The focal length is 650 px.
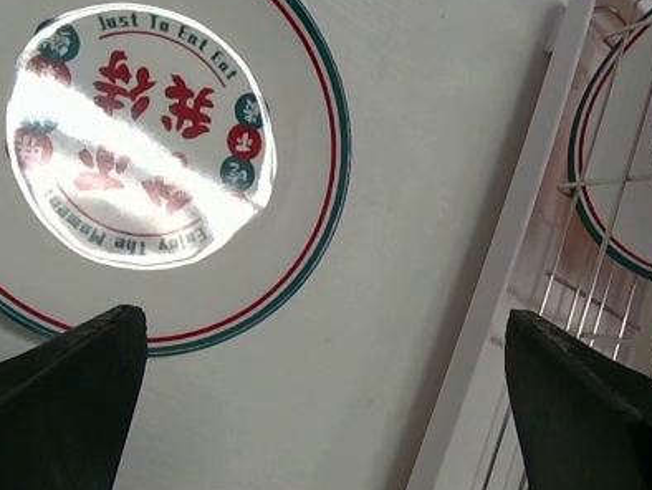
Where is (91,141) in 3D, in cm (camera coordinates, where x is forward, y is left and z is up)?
(29.5, 10.5, 4.7)

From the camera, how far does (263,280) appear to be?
1.077 feet

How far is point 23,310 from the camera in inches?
10.63

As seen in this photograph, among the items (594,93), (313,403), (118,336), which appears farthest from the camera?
(594,93)

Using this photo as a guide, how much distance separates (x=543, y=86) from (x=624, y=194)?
9.3cm

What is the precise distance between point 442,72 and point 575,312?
0.181m

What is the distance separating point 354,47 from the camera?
0.368 metres

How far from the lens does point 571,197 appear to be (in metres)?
0.388

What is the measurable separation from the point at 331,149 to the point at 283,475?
0.580 feet

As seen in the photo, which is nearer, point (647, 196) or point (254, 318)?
point (254, 318)

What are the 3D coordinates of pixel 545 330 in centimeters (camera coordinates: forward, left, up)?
(12.3, -4.2, -1.6)

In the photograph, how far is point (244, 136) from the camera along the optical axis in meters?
0.331

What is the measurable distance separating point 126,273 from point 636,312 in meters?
0.363

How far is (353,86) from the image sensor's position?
1.208 ft

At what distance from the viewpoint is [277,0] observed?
0.324 metres

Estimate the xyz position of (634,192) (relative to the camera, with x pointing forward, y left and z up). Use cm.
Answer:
(36.6, -17.7, 3.0)

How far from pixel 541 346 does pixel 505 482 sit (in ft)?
1.121

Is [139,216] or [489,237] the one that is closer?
[139,216]

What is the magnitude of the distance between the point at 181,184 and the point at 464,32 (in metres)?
0.210

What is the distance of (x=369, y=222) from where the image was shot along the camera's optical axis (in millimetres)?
375

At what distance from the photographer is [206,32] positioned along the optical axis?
0.315 m

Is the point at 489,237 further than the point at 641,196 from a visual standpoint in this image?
Yes

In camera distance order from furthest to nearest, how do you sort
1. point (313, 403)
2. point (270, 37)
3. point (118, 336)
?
point (313, 403), point (270, 37), point (118, 336)
